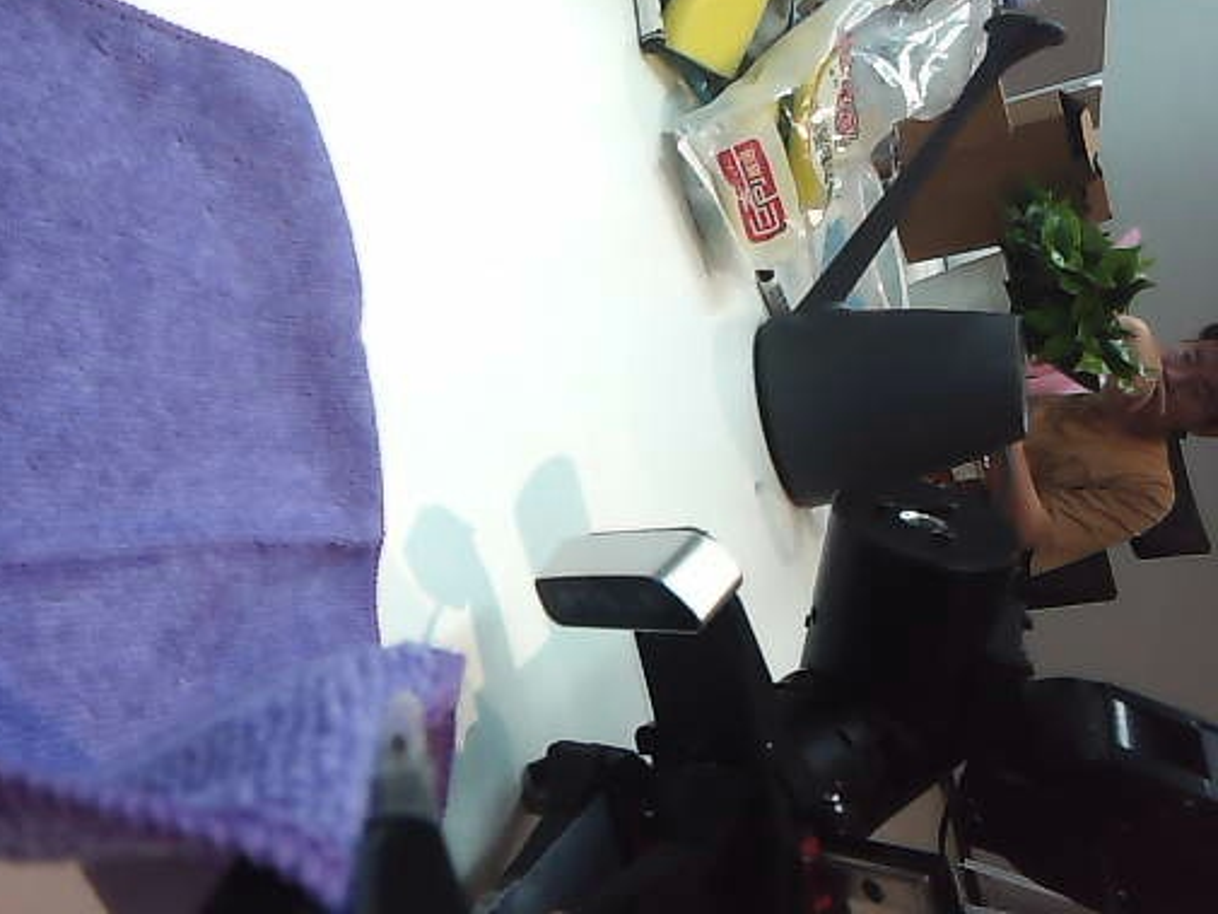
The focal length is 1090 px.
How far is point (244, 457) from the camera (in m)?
0.319
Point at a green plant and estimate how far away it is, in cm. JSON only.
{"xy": [1076, 280], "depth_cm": 131.2}
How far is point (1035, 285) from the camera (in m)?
1.358
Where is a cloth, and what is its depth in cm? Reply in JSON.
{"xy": [30, 502], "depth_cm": 25.2}
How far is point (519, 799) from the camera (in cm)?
41.2
